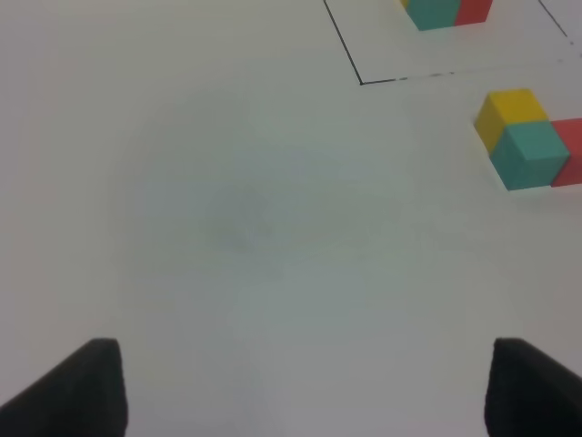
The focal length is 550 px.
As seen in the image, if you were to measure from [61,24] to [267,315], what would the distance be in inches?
15.42

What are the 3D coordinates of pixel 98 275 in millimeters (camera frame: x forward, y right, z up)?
(404, -144, -39)

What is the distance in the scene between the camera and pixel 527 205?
46.0 centimetres

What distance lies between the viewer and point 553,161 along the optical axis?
44.2cm

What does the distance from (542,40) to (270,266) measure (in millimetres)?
399

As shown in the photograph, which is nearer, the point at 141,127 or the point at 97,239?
the point at 97,239

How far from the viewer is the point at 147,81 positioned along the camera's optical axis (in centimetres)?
52.7

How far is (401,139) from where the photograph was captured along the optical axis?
497 mm

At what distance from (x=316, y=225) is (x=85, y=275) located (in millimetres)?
177

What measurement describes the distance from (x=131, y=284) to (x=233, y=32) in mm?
304

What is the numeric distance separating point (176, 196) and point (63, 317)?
0.126 m

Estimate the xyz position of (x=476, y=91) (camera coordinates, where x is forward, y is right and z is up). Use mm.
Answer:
(538, 174, 126)

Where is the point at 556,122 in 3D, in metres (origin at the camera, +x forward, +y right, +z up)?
(0.460, 0.216, 0.082)

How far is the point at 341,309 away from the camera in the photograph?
396 mm

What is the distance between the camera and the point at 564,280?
0.418 meters

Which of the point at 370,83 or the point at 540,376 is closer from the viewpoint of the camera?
the point at 540,376

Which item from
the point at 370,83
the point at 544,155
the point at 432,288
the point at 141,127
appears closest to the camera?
the point at 432,288

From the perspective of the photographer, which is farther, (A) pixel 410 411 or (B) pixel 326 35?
(B) pixel 326 35

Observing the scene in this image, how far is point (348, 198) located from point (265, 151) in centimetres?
8.6

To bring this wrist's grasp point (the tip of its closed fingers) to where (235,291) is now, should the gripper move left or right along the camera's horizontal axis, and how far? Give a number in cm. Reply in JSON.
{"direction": "left", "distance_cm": 4.7}

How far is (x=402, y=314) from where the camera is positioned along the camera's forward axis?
39.6 cm

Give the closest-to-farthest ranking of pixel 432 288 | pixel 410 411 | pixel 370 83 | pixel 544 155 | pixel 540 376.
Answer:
pixel 540 376 → pixel 410 411 → pixel 432 288 → pixel 544 155 → pixel 370 83

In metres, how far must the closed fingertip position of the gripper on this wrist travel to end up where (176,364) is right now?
0.265

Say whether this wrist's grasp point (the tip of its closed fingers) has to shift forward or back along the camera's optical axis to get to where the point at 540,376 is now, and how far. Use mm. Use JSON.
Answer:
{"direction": "back", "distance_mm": 24}

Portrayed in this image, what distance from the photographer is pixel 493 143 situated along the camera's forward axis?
0.485 meters

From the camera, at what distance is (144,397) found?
115 mm

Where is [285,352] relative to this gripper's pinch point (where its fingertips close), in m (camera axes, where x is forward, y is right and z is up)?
(0.252, -0.010, -0.059)
